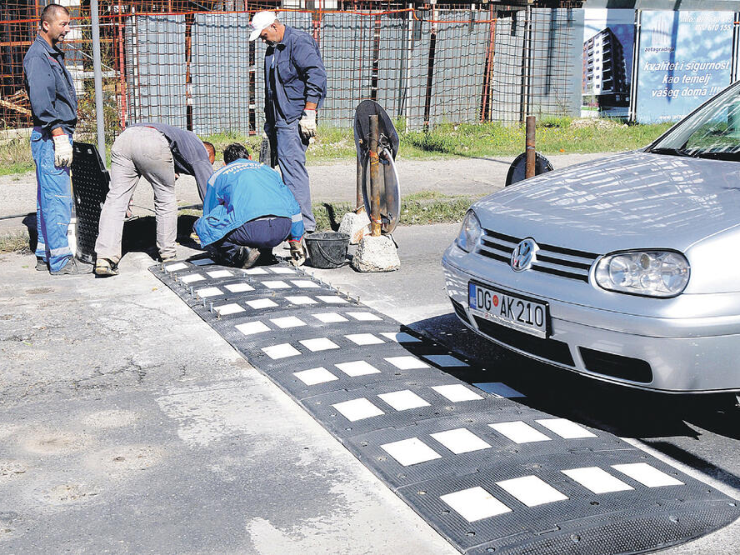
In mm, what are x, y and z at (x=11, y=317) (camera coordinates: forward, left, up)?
(6143, 2442, -275)

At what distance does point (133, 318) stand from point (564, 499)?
359cm

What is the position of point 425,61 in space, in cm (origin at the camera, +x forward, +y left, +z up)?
(1618, -99, 387)

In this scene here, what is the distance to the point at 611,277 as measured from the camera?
3922mm

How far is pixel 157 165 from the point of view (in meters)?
7.39

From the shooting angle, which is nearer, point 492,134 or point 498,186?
point 498,186

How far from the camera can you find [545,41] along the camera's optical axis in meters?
17.3

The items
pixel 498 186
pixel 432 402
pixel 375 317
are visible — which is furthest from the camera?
pixel 498 186

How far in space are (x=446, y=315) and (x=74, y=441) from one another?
286 centimetres

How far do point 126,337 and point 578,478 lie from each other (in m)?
3.19

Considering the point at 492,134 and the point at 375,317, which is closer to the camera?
the point at 375,317

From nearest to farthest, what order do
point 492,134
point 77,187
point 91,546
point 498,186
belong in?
point 91,546
point 77,187
point 498,186
point 492,134

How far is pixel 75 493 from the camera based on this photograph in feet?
12.0

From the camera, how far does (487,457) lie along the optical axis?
12.9 ft

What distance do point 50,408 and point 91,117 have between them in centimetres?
1003

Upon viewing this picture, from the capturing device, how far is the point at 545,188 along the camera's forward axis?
483 cm

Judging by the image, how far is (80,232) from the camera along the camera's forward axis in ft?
25.4

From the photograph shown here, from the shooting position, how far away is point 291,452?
13.3ft

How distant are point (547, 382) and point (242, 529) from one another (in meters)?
2.23

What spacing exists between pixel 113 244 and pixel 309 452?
3.83 m

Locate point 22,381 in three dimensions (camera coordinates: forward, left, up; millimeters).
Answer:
(4989, 1924, -574)

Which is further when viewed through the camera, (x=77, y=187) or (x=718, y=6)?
(x=718, y=6)

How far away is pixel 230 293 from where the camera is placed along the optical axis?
665 centimetres
